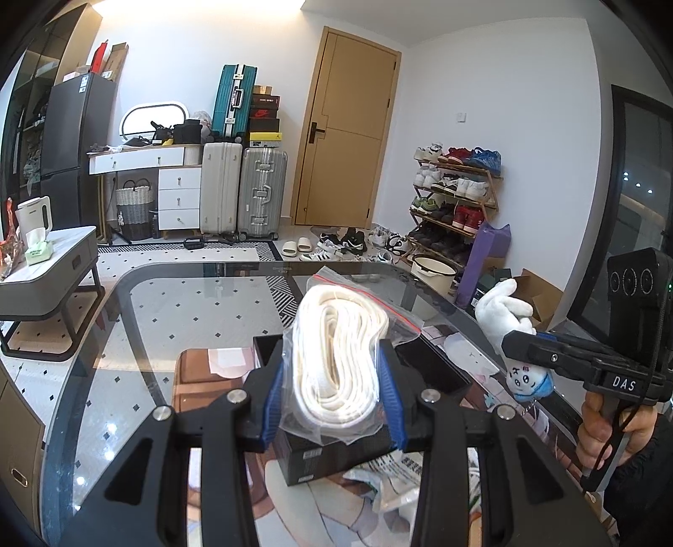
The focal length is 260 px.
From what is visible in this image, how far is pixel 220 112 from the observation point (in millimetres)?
1471

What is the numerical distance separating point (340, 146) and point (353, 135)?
0.187 meters

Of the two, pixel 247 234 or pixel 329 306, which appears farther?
pixel 247 234

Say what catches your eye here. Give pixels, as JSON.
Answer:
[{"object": "bagged cord", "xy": [336, 357]}]

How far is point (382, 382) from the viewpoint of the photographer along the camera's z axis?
0.096 metres

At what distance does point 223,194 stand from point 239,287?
5.213 ft

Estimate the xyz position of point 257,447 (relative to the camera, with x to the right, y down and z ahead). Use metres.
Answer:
(-0.023, 0.050, 0.063)

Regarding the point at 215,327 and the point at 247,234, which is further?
the point at 247,234

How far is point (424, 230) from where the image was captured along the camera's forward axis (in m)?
1.956

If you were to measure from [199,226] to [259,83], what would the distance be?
1412mm

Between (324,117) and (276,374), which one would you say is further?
(324,117)

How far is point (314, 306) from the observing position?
0.128 m

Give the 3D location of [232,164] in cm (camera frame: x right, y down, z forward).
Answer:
(-75.2, -85.3, 166.7)

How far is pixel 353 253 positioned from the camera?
203.5 cm

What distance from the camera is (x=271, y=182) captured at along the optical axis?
72.40 inches

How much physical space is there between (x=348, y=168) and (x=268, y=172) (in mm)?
1031

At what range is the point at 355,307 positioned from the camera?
0.441 feet

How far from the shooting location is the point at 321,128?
7.270ft
